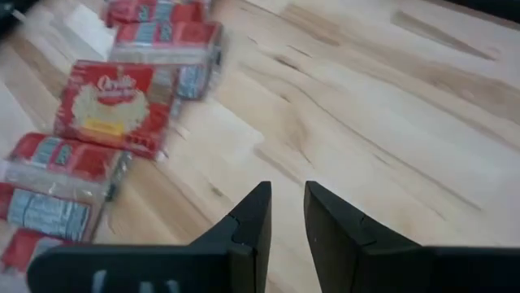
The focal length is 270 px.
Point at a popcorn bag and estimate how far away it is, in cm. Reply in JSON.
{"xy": [112, 114], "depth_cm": 31.5}
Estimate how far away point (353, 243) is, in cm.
6.4
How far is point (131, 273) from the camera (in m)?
0.034
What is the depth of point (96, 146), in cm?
30.8
